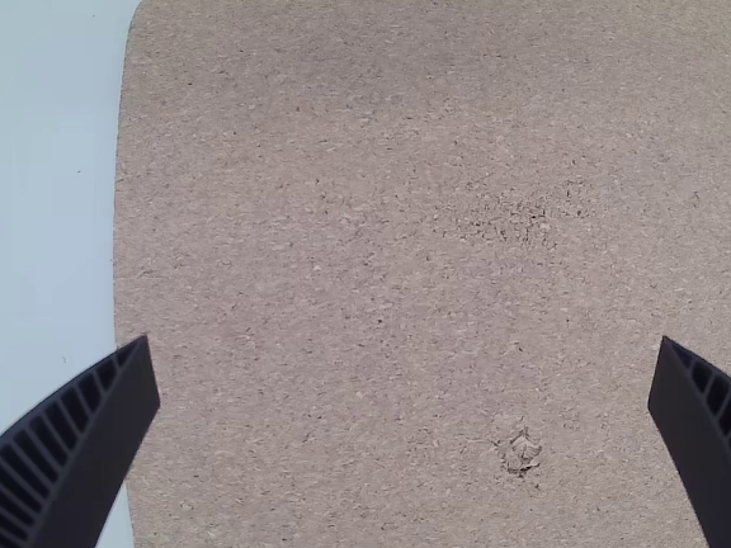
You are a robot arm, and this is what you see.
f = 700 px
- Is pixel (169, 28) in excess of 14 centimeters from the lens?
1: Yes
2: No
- 1
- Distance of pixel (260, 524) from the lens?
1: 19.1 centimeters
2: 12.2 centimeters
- 1
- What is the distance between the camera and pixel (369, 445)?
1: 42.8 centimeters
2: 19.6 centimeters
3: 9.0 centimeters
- 2
